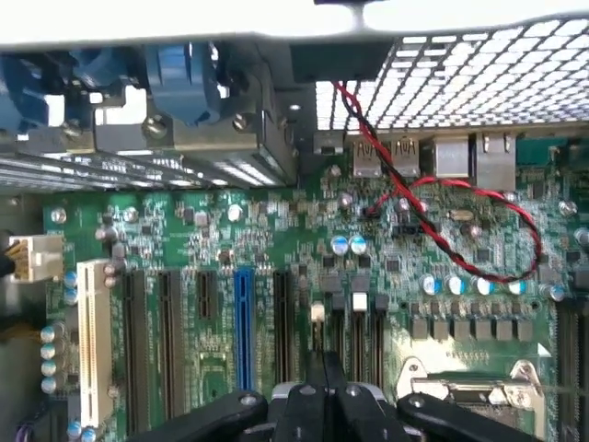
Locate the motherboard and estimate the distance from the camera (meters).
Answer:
(275, 248), 0.196 meters

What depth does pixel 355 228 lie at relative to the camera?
193mm

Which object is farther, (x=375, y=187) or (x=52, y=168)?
(x=375, y=187)

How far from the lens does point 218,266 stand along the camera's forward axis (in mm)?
198

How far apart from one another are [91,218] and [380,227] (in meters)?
0.160

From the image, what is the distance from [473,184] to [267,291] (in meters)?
0.115

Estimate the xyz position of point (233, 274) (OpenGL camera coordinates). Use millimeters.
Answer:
(-33, -27, -196)

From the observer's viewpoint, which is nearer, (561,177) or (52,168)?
(52,168)

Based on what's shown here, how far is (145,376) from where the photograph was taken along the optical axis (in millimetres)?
199

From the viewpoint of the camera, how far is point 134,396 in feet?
0.636

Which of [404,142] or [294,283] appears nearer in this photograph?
[404,142]

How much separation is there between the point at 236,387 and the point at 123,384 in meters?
0.061

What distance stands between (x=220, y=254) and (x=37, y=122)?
122 mm

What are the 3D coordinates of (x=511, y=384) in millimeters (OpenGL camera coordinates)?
(112, -82, -185)

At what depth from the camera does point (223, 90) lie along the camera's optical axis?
8.1 centimetres

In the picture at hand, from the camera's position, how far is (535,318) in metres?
0.186

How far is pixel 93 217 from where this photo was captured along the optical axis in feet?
0.662

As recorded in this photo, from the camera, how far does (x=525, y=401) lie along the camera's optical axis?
18.4 cm
